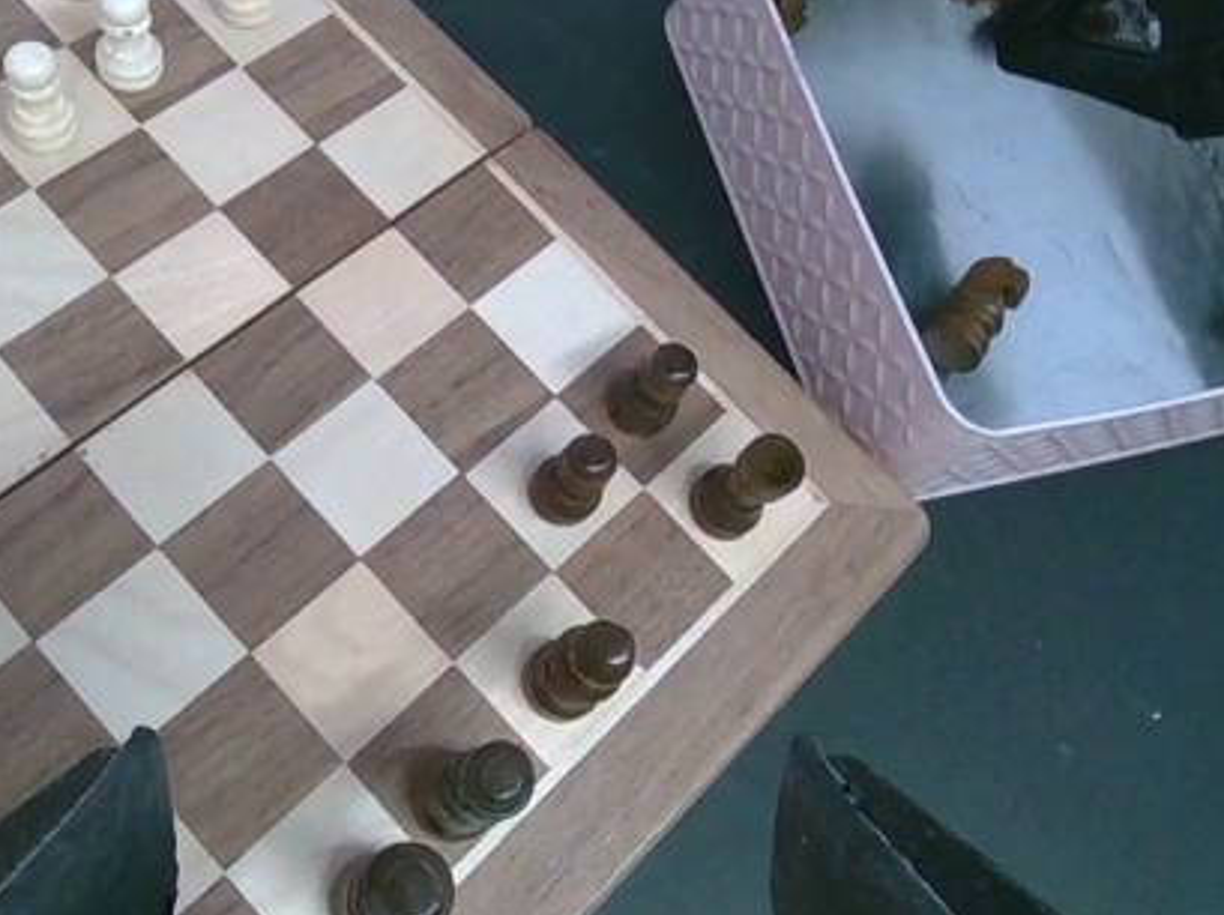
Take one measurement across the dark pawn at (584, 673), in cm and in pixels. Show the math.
Real size: about 1.5 cm
Edge pixels: (560, 635), (602, 701)
Apparent size = sqrt((602 - 560)^2 + (701 - 635)^2) = 78 px
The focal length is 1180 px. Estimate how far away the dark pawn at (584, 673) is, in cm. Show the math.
Depth = focal length * real size / apparent size = 1180 * 1.5 / 78 = 22.7 cm
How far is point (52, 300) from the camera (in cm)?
26.2
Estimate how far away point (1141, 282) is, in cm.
35.5
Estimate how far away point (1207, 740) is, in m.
0.30
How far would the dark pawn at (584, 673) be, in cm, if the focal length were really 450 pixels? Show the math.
Depth = focal length * real size / apparent size = 450 * 1.5 / 78 = 8.7 cm
